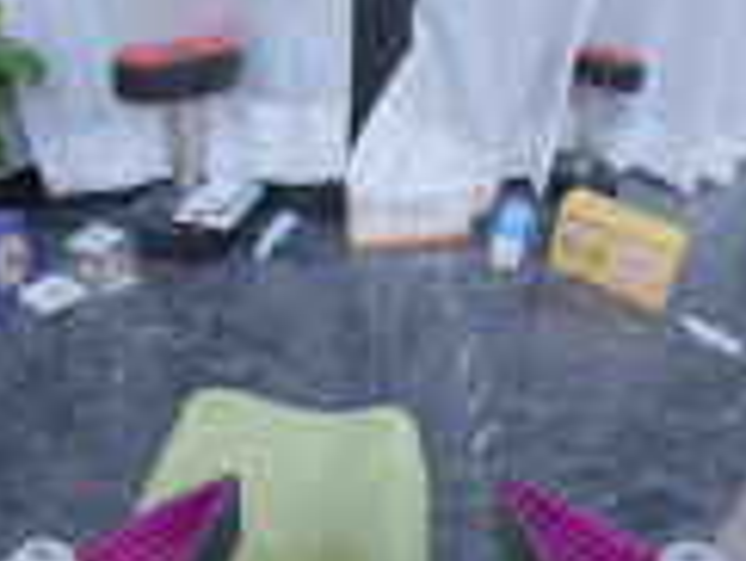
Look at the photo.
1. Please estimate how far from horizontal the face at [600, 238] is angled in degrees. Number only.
82
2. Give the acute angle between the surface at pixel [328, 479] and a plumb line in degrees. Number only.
87
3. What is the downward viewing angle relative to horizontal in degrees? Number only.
34
